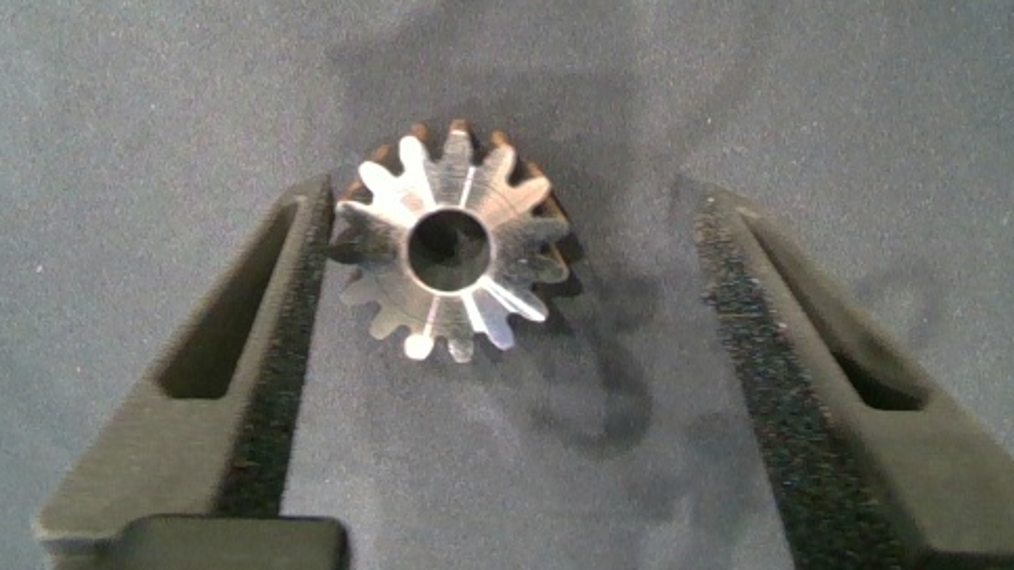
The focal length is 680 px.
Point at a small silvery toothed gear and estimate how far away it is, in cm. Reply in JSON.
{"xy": [455, 229], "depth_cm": 12.4}
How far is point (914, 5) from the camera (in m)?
0.135
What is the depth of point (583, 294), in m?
0.148
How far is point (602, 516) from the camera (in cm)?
16.1
